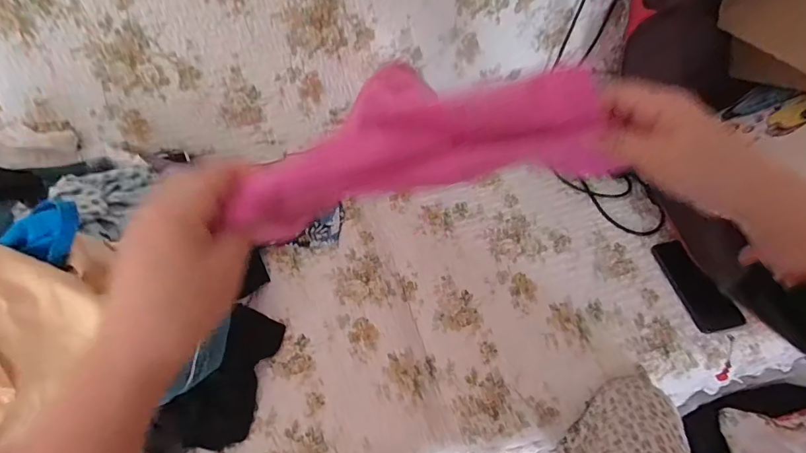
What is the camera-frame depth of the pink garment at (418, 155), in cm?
29.8
